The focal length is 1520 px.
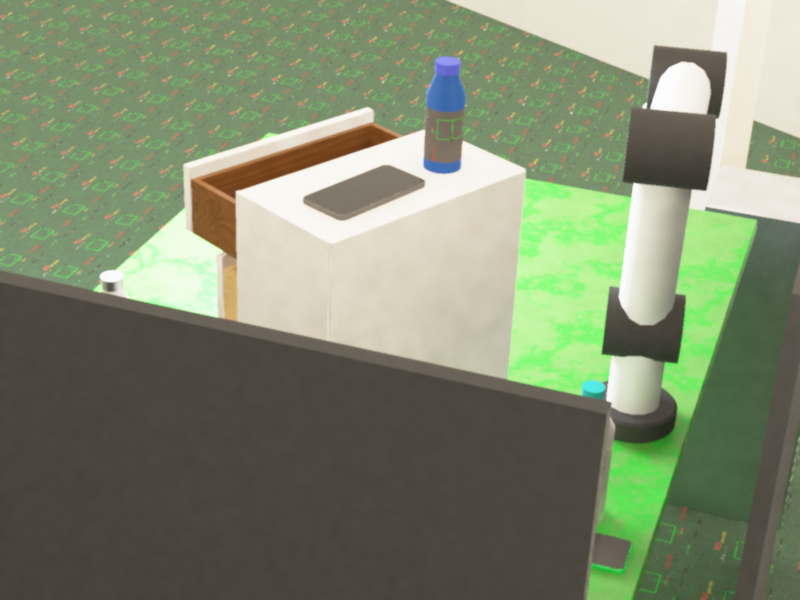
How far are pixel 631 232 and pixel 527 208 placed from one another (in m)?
0.850

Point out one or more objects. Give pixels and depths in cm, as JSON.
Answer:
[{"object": "phone", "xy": [363, 192], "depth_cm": 179.6}]

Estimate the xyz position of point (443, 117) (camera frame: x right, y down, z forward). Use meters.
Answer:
(0.052, -0.220, 1.833)

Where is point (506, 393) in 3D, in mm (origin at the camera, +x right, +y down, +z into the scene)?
(90, 79, 1288)

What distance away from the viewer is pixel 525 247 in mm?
2805

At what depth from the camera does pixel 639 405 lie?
2258 millimetres

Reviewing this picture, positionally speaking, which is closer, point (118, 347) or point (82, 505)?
point (118, 347)

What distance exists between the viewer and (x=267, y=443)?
1400 millimetres

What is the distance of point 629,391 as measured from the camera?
7.379 ft

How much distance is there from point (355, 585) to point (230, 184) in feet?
2.156

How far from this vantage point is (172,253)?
2.729 metres

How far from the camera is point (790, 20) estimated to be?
17.248ft

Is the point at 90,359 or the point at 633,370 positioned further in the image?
the point at 633,370

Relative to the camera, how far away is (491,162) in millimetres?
1907

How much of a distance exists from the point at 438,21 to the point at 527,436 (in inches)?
203.57

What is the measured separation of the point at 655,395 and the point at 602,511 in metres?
0.250

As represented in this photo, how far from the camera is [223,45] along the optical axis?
234.71 inches

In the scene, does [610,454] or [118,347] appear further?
[610,454]
